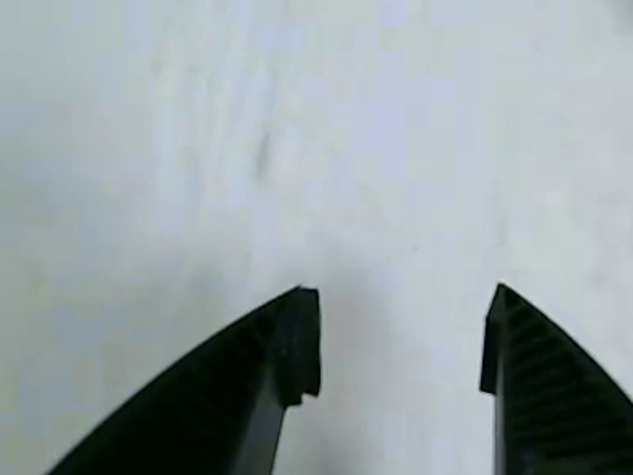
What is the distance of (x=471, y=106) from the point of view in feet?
0.61

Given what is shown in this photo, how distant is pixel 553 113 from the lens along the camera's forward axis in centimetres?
18.2

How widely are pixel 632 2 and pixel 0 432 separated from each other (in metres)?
0.19

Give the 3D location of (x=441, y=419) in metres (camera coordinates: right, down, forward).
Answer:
(0.028, 0.040, 0.161)

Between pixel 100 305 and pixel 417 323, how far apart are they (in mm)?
80

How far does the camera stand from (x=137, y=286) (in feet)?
0.61

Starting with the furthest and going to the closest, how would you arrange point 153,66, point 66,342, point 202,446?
1. point 153,66
2. point 66,342
3. point 202,446

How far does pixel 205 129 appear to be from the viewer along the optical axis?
0.20 meters

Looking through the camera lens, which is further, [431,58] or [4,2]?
[4,2]

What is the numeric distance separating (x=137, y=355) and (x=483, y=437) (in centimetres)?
8.4

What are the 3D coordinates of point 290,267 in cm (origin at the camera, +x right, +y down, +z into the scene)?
(-0.6, 0.7, 18.0)

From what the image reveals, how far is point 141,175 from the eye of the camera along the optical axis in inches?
7.77

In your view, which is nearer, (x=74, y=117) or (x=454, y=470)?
(x=454, y=470)

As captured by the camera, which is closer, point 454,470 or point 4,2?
point 454,470

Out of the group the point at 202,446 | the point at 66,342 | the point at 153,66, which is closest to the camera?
the point at 202,446

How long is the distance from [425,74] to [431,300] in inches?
2.48

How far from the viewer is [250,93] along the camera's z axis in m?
0.20

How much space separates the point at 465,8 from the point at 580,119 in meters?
0.05

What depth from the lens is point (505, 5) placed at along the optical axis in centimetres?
19.6

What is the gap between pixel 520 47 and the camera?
191mm

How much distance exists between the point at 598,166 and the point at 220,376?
0.11 metres

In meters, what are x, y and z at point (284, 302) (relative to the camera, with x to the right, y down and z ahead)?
(-0.006, 0.011, 0.129)

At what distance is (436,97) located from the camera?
190 mm
